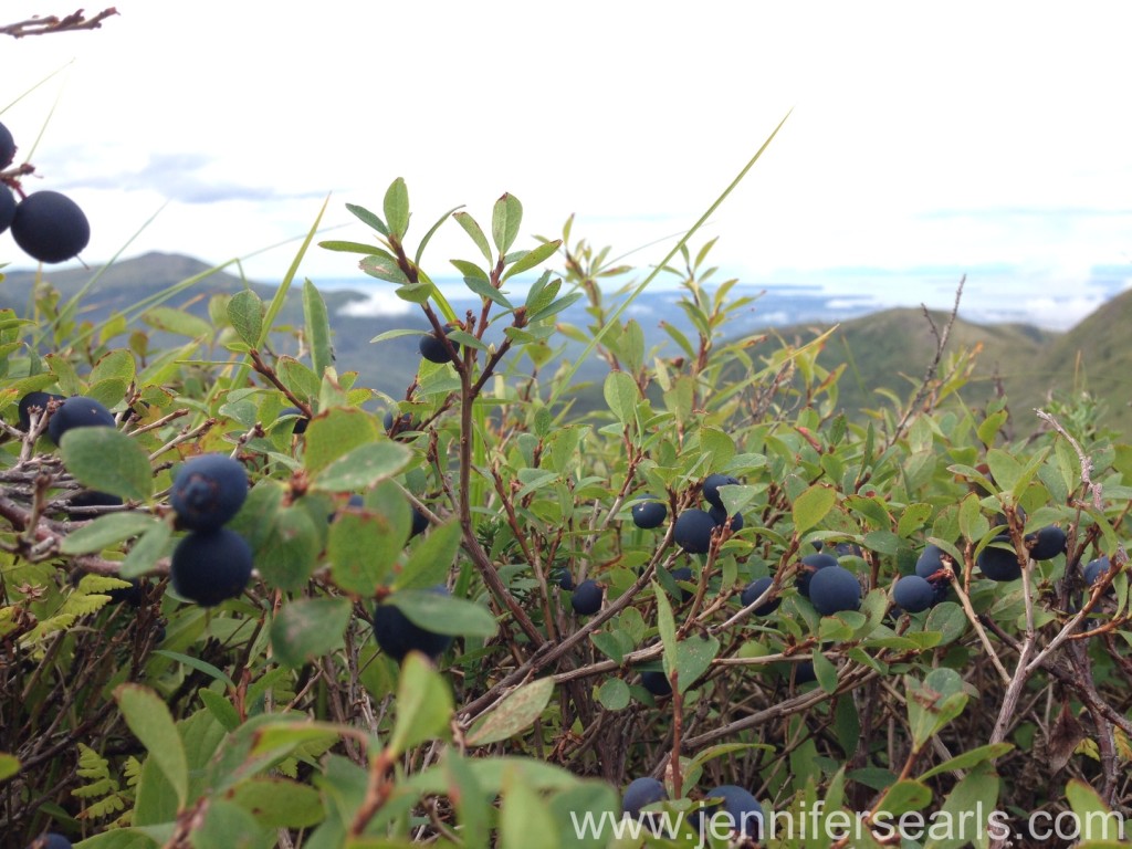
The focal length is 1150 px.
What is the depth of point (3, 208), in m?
0.166
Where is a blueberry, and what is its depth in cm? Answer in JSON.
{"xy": [210, 566], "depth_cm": 12.3}
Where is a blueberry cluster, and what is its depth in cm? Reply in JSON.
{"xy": [207, 534], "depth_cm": 12.5}
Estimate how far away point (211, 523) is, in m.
0.124
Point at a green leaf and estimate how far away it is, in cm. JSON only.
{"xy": [156, 734], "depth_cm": 12.7}
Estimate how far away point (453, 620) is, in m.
0.117
